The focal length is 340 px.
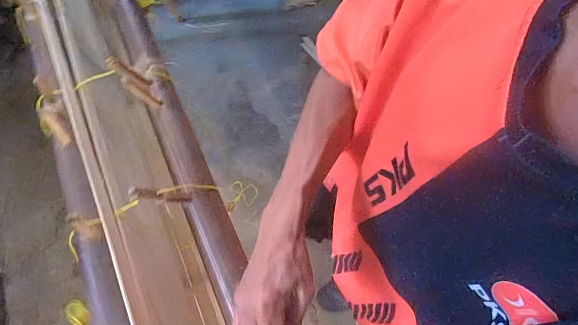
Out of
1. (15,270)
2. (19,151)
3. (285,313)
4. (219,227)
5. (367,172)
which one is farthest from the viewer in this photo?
(19,151)

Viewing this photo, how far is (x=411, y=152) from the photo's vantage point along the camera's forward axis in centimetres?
27.7

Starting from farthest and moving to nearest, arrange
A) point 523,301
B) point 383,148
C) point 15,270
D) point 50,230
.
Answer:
point 50,230, point 15,270, point 383,148, point 523,301

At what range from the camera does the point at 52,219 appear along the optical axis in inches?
50.24

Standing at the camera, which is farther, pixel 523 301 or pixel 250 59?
pixel 250 59

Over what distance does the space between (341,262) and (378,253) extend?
91 mm

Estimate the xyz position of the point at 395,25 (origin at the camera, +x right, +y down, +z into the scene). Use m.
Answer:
(0.084, -0.109, 0.273)

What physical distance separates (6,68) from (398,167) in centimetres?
189.9

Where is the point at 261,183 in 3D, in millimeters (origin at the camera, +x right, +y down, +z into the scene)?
(-110, 83, 1352)

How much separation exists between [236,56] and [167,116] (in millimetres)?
1305

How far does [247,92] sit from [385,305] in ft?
4.03

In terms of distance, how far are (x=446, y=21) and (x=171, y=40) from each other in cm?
150.0

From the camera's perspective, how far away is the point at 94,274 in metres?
0.41

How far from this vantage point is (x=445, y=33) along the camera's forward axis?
22.7 centimetres

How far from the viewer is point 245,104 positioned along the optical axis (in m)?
1.48

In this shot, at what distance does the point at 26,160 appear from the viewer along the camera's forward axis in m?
1.43

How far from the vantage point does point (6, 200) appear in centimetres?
129.9

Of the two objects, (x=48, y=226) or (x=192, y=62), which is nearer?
(x=48, y=226)

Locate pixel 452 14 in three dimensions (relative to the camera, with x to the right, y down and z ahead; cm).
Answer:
(10.5, -9.5, 22.1)

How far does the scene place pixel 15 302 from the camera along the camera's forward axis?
3.614 feet

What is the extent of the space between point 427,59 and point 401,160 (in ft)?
0.30

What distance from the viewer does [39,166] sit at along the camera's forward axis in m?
1.38

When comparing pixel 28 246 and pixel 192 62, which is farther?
pixel 192 62
